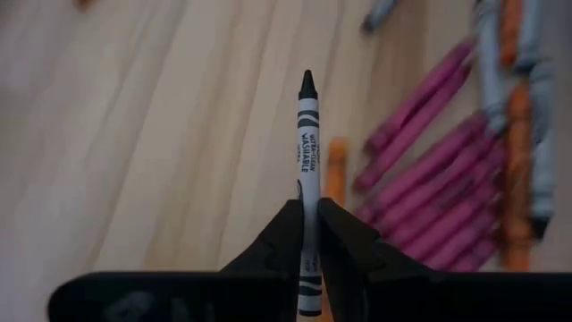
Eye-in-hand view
[INFO] the orange wax crayon seen at x=517, y=228 z distance from camera: 125 mm
[INFO] sideways offset of the orange wax crayon seen at x=517, y=228 from fingertips: right 90 mm
[INFO] the silvery grey crayon seen at x=541, y=74 distance from fingertips: 140 mm
[INFO] the orange wax crayon seen at x=517, y=228 vertical offset from gripper line, gripper frame: down 14 mm
